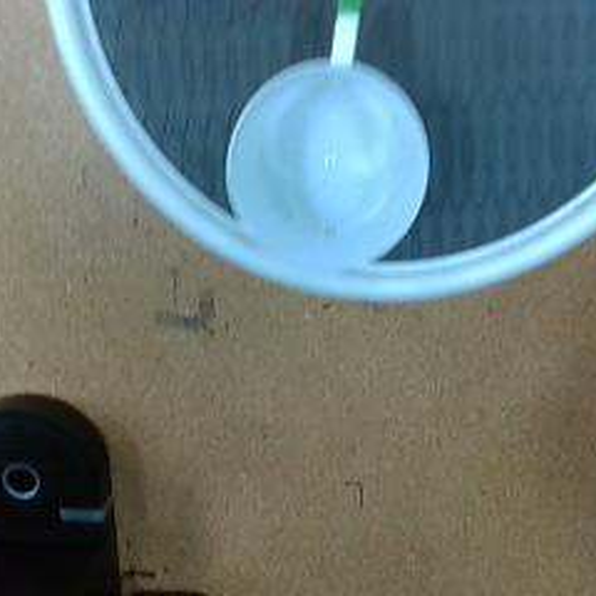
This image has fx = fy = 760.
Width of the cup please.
Around 73 mm.
